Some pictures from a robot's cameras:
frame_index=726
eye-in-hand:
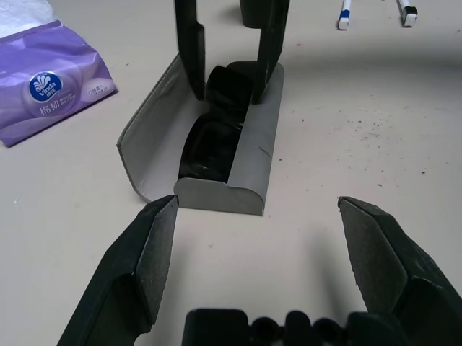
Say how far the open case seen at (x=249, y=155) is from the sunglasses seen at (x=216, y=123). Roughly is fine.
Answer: about 0.04m
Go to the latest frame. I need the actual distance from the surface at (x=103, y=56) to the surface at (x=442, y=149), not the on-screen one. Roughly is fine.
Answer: about 0.40m
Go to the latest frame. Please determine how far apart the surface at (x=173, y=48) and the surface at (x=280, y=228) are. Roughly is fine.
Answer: about 0.30m
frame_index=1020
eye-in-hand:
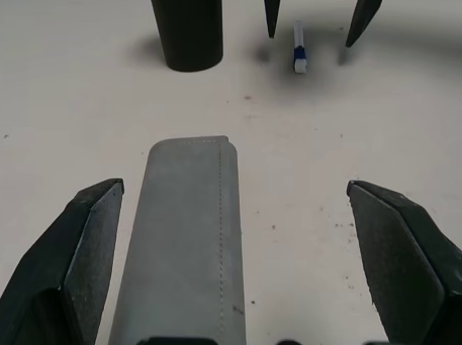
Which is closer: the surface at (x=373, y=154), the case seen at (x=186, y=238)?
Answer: the case seen at (x=186, y=238)
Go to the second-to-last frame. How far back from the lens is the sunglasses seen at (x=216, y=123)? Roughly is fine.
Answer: about 0.20m
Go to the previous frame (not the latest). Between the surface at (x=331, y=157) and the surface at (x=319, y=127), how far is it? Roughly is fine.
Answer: about 0.03m
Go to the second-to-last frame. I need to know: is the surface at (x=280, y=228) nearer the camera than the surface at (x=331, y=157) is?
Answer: yes
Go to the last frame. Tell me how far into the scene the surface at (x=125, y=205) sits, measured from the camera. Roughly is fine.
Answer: about 0.25m
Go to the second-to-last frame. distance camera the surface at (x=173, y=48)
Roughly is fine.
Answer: about 0.37m
